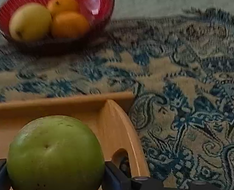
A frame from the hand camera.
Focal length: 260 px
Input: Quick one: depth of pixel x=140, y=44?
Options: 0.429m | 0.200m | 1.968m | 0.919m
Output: 0.429m
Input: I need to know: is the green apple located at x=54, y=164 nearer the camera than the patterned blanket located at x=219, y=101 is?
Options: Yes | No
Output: Yes
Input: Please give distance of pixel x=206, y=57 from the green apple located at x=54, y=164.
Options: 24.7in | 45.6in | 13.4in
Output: 13.4in
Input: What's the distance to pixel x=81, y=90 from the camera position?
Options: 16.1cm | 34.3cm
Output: 34.3cm
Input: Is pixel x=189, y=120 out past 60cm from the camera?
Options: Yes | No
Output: No
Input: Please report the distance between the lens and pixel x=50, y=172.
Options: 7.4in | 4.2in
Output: 4.2in
